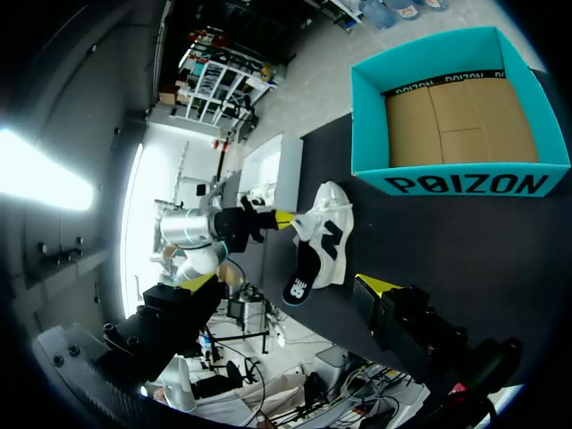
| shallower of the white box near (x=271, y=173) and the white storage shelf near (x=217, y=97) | the white box |
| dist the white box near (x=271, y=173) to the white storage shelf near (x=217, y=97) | 397.9 centimetres |
